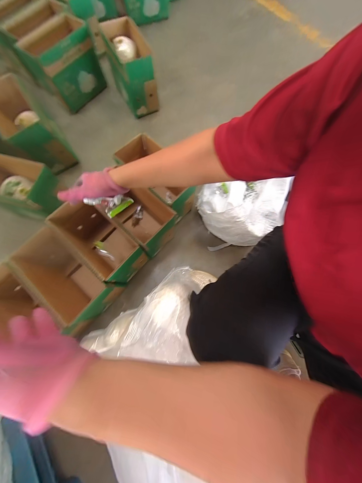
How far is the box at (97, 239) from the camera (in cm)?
59.4
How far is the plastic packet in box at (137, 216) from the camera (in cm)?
72.7
